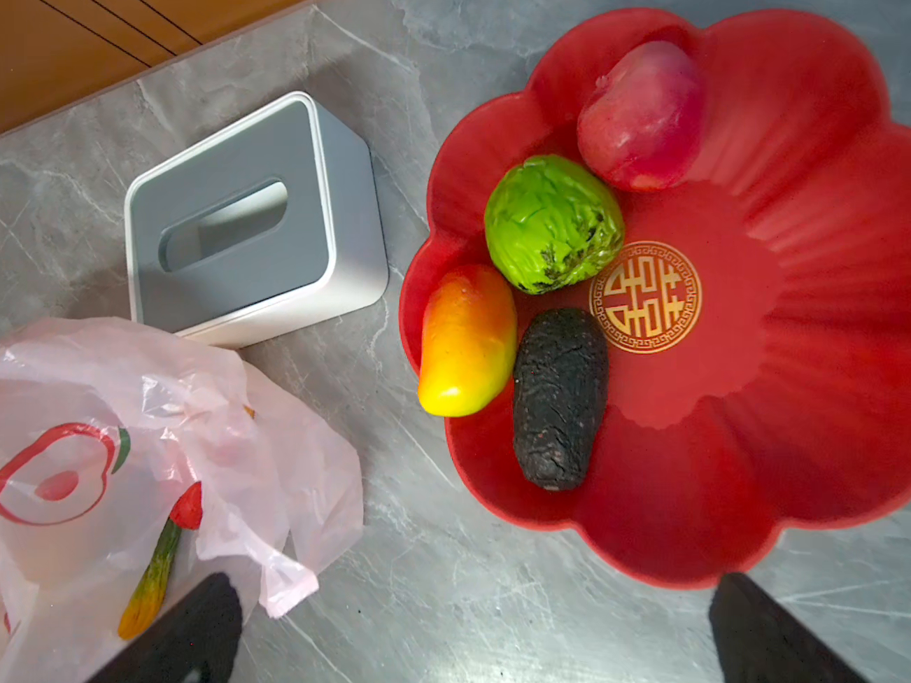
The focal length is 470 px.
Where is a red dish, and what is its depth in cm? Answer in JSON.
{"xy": [784, 296], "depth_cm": 23.8}
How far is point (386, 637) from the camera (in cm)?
30.9
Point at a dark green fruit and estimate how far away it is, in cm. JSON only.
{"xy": [560, 374], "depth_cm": 22.5}
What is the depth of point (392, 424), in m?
0.321
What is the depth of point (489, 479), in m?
0.243
